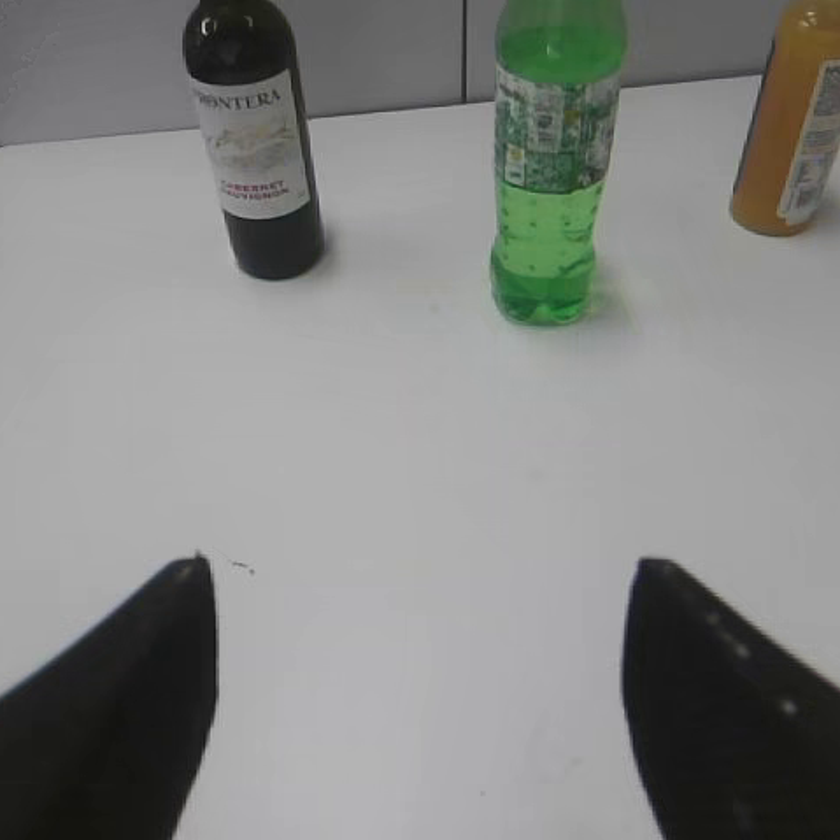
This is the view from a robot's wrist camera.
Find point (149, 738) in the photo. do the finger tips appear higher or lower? In the photo, the finger tips appear higher than point (149, 738).
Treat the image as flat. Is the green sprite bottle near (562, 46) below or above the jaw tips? In the image, the green sprite bottle near (562, 46) is above the jaw tips.
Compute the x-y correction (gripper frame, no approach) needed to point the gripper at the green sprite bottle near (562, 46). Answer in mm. Move the gripper 64 millimeters to the right and 82 millimeters up.
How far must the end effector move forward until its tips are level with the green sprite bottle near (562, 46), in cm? It's 29.3 centimeters.
